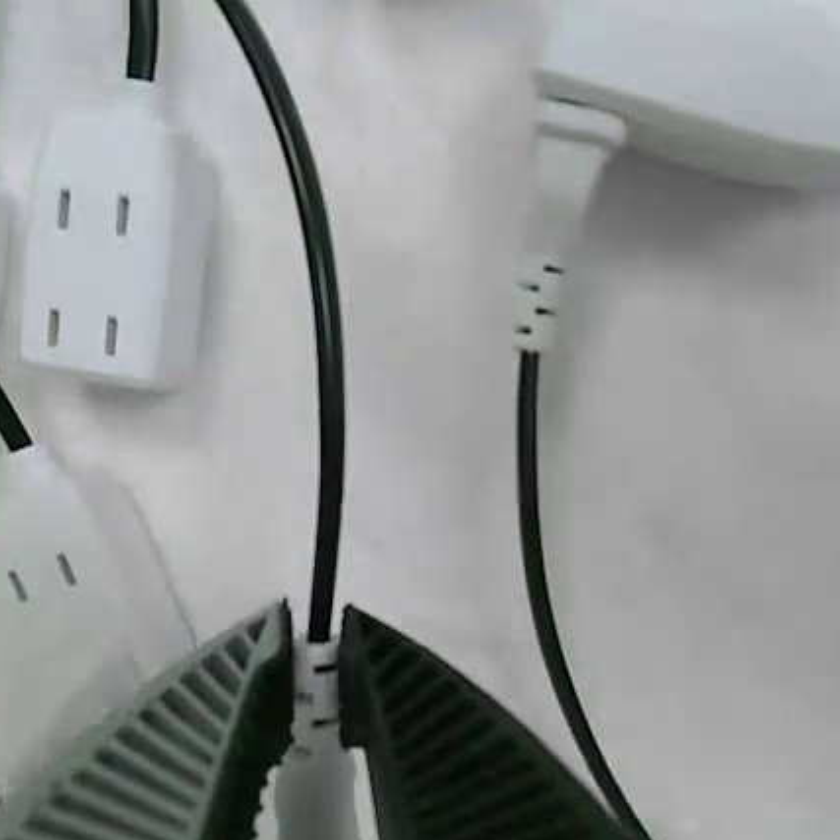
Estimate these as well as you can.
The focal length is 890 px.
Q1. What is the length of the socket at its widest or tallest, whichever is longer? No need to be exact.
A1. 5 cm, roughly.

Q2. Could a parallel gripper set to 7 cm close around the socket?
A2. Yes

